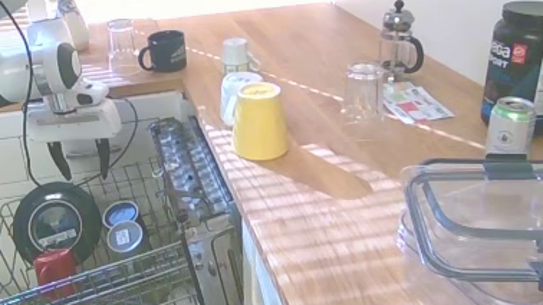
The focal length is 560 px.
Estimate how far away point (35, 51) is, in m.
1.001
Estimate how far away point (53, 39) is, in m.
1.032
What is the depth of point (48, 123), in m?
1.160
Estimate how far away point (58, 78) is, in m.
0.996
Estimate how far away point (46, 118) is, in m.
1.157
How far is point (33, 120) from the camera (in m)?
1.162
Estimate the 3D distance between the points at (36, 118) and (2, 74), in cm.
19.8
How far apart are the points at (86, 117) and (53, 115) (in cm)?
7.2
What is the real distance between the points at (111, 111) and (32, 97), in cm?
17.2
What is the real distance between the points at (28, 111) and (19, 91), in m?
0.170
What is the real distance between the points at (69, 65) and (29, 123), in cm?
22.9
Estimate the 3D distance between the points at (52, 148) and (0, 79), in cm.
25.0
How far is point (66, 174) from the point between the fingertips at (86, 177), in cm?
4.4
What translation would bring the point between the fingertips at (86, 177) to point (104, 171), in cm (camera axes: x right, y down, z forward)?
4.2, -1.6, -2.8
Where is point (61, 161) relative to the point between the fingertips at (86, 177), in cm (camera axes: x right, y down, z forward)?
-5.2, -3.6, -1.4
